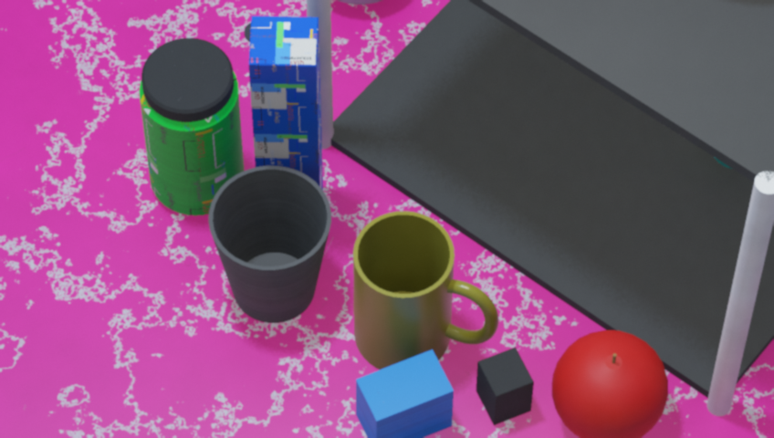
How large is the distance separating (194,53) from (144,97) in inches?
1.85

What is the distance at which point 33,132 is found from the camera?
2.125m

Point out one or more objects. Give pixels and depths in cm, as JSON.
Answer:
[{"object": "block", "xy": [504, 386], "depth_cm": 196.4}]

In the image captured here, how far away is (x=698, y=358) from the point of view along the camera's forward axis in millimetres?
2016

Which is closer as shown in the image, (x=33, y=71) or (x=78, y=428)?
(x=78, y=428)

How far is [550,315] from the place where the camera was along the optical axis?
2.044 metres

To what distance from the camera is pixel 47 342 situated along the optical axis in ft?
6.662

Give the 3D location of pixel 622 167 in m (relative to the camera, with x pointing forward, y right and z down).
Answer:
(2.100, 0.175, -0.038)

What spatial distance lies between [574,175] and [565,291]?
0.100 m

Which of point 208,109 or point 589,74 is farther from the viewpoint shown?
point 208,109

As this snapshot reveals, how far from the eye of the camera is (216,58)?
1.993 m

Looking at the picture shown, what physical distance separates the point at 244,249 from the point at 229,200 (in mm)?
62

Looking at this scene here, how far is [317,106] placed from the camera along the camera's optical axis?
1939 mm

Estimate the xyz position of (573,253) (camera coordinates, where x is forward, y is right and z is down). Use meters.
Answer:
(2.061, 0.136, 0.025)

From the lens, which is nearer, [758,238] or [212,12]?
[758,238]

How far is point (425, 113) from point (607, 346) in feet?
0.894

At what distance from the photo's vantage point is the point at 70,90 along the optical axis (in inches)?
84.45

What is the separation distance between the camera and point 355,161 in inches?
83.13
